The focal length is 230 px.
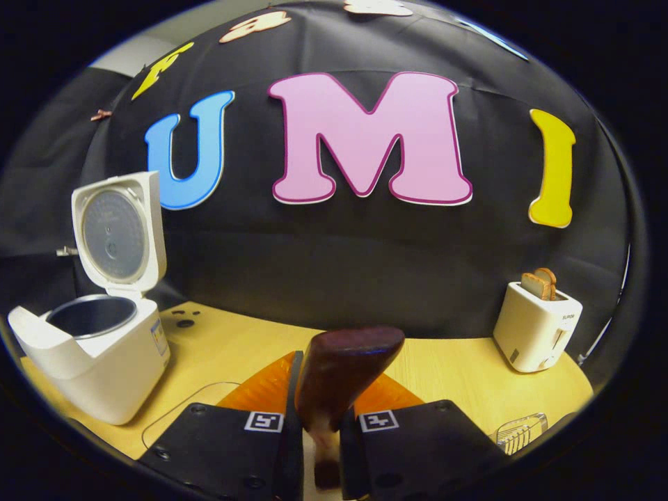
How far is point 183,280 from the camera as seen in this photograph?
54.2cm

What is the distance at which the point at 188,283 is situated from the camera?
21.51 inches

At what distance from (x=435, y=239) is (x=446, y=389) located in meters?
0.317

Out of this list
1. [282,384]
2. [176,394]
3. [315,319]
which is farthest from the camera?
[315,319]

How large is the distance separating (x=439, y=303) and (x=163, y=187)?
0.726 metres

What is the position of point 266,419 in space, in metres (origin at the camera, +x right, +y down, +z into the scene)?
(-0.023, 0.069, 0.055)

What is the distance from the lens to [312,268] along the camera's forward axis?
1.509 ft

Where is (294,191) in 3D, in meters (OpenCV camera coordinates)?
(-0.071, -0.123, 0.388)

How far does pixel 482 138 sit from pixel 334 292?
476 millimetres

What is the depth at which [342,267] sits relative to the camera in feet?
1.464

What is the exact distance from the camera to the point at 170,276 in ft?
1.743

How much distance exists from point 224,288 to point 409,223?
1.607ft

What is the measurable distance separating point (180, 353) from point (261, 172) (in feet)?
1.539

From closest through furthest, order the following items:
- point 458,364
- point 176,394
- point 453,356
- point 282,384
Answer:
1. point 282,384
2. point 176,394
3. point 458,364
4. point 453,356

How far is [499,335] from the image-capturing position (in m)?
0.389

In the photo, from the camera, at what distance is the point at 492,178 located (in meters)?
0.315

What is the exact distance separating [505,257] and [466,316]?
18.2cm

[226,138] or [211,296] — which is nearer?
[226,138]

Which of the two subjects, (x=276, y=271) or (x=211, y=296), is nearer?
(x=276, y=271)

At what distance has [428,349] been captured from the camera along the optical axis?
431 millimetres

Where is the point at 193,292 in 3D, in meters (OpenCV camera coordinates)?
(-0.426, 0.143, 0.561)

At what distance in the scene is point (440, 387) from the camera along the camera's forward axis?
11.39 inches

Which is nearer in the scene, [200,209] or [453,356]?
[453,356]
